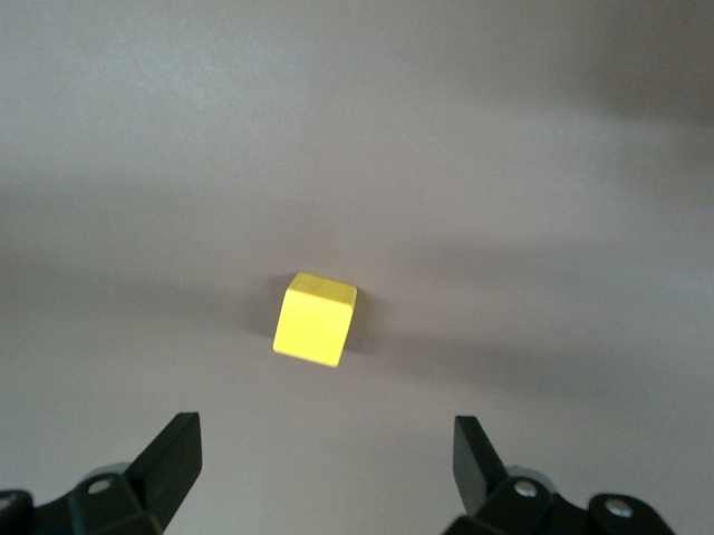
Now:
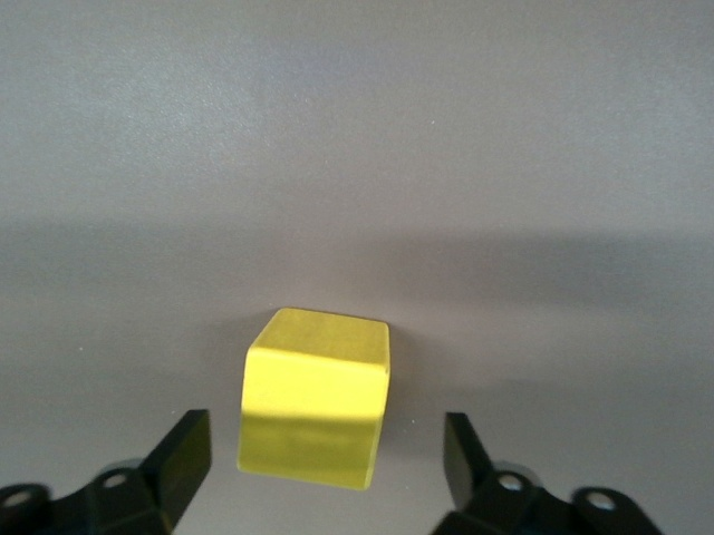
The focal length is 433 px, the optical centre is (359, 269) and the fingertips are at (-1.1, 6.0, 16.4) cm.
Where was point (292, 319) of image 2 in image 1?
[306, 279]
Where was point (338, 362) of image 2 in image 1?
[329, 301]
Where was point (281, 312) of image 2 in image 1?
[300, 275]
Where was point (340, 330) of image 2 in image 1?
[331, 287]
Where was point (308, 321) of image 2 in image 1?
[315, 281]
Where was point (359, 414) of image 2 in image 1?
[336, 328]
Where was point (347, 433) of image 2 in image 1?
[329, 337]
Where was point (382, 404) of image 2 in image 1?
[348, 324]
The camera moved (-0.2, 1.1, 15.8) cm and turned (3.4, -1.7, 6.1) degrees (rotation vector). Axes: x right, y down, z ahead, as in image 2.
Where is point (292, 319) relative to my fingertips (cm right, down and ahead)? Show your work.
Same point in image 1: (306, 279)
Lens distortion: small, but there's too little parallax to triangulate reliably
Depth by eye ≈ 18.1 cm
Right of the camera = (x − centre x) × depth / focal length = (292 − 359) × 18.1 / 433 = -2.8 cm
Down from the camera = (y − centre y) × depth / focal length = (319 − 269) × 18.1 / 433 = 2.1 cm
Offset = (right, down, depth) − fingertips = (-2.8, 2.1, 18.1) − (-1.1, 6.0, 16.4) = (-1.7, -3.9, 1.7) cm
Between the fingers? no
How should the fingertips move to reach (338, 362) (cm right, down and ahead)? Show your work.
Same point in image 1: (329, 301)
Lens distortion: small
Corrected for the turn = (329, 301) rotated by (-3.4, 1.7, -6.1) degrees = (347, 329)
Disparity in y = 329 − 362 = -33 px
Pixels from centre = 329 − 269 = 60 px
Depth = (focal length × move down − pixels from centre × move ahead) / disparity = (433 × 1.1 − 60 × 15.8) / (-33) = (476.3 − 948) / (-33) = -471.7 / (-33) = 14.3 cm
Right of the camera = (x − centre x) × depth / focal length = (338 − 359) × 14.3 / 433 = -0.7 cm
Down from the camera = (y − centre y) × depth / focal length = (362 − 269) × 14.3 / 433 = 3.1 cm
Offset = (right, down, depth) − fingertips = (-0.7, 3.1, 14.3) − (-1.1, 6.0, 16.4) = (0.4, -2.9, -2.1) cm
Between the fingers? no
